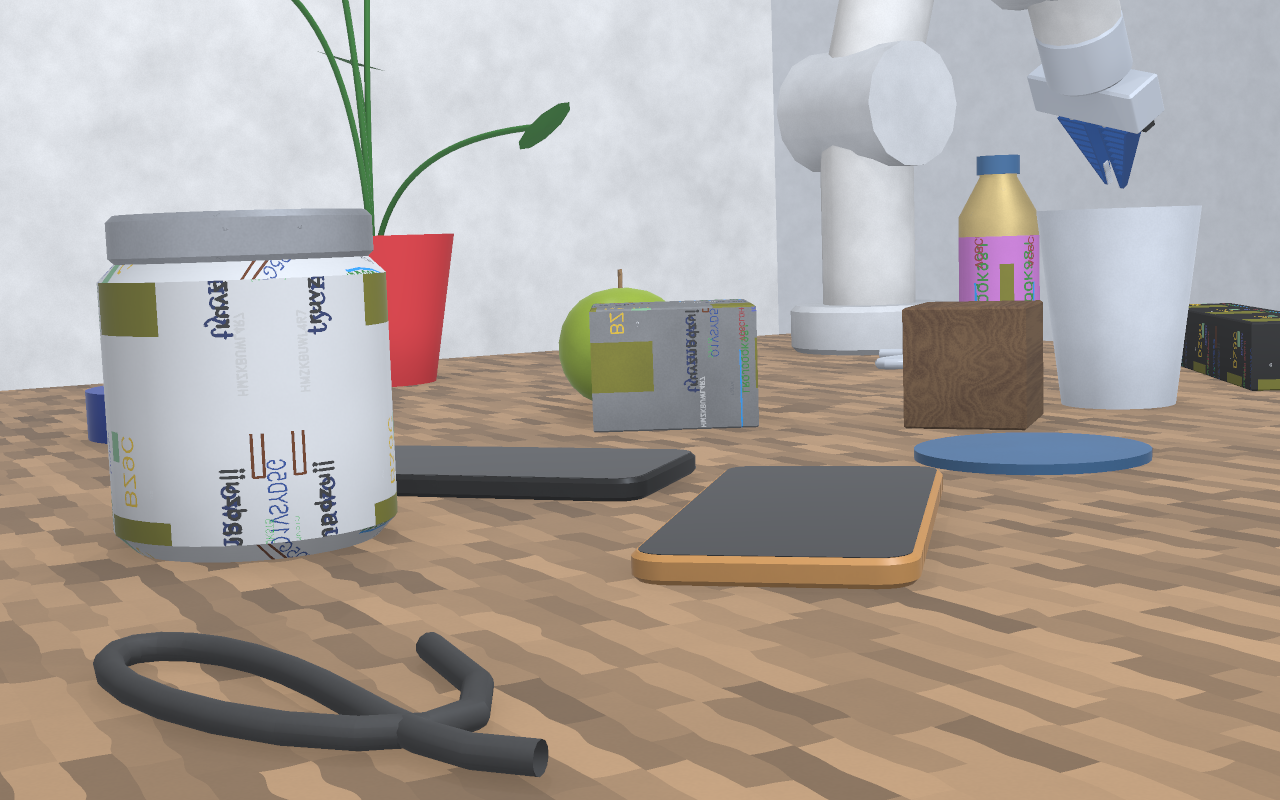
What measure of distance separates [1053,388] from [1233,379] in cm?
9.6

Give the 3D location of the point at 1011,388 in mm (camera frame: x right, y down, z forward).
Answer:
(165, -5, 702)

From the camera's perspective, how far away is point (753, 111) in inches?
60.00

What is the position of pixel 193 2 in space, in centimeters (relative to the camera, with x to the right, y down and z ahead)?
(-35.6, -31.6, 125.5)

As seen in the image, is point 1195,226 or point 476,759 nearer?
point 476,759

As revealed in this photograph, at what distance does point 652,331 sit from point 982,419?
157mm

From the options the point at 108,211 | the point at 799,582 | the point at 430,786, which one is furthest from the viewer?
the point at 108,211

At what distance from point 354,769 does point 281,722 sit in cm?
2.0

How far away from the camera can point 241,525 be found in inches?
18.11

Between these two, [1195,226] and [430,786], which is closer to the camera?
[430,786]

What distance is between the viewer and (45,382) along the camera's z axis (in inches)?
48.06

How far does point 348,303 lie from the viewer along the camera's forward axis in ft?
1.55

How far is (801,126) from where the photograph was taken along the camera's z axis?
1173mm

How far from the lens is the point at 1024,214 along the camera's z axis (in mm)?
1092

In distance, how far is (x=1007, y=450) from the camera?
2.016 feet

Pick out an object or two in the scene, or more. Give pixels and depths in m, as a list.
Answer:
- cup (1119, 301): 0.756 m
- cube (973, 365): 0.707 m

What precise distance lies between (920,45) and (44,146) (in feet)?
2.18

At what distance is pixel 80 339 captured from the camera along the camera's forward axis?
4.040ft
